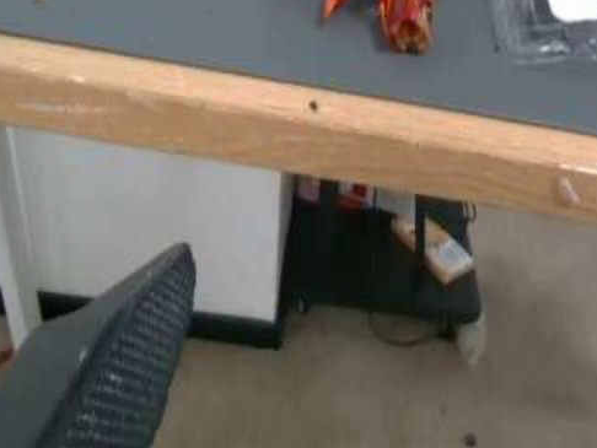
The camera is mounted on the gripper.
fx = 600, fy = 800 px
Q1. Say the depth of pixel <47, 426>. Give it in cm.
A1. It's about 8.1cm away.

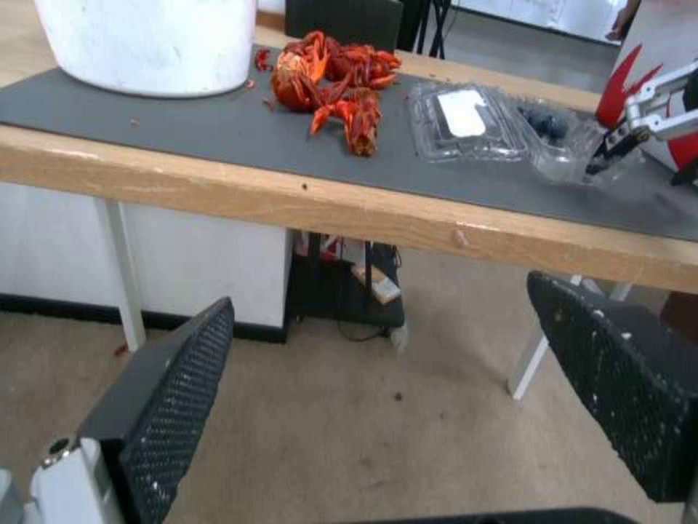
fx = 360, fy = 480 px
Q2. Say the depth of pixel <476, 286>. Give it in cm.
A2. It's about 164.5cm away.

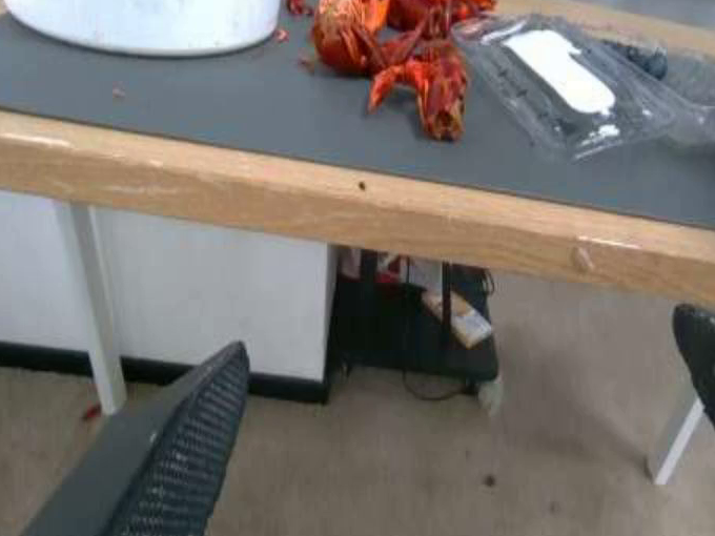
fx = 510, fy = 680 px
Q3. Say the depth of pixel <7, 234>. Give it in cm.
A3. It's about 114.1cm away.

